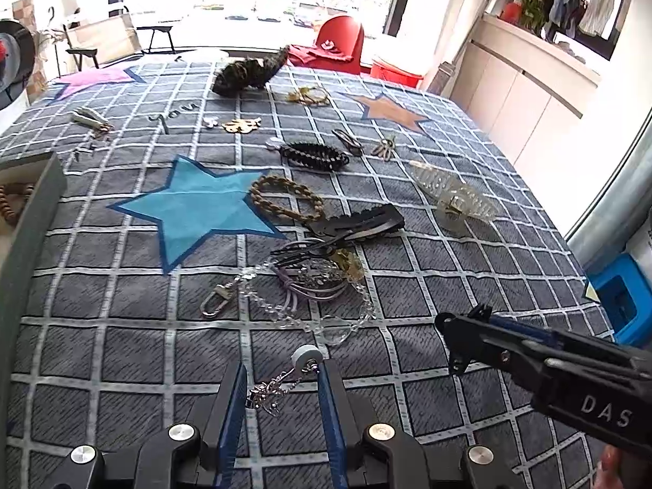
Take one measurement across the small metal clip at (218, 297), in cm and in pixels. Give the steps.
Actual span ~ 2.3 cm
Edge pixels: (203, 316), (228, 287)
Span in the image = sqrt((228 - 203)**2 + (316 - 287)**2) = 38 px
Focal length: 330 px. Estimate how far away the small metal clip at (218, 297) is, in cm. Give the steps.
Depth = focal length * actual span / span in the image = 330 * 2.3 / 38 = 20.0 cm
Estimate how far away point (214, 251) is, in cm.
21.8
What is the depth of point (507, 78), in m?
1.20
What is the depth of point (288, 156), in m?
0.29
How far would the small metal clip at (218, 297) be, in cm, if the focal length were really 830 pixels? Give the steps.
Depth = focal length * actual span / span in the image = 830 * 2.3 / 38 = 50.2 cm
